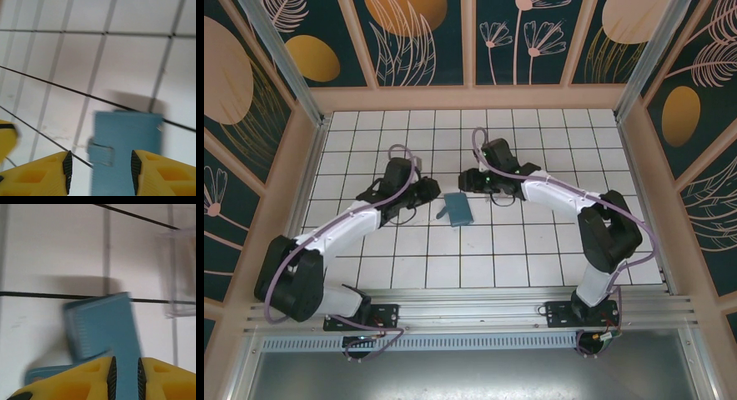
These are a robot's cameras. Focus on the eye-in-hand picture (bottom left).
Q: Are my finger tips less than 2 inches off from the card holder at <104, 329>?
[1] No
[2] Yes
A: [1] No
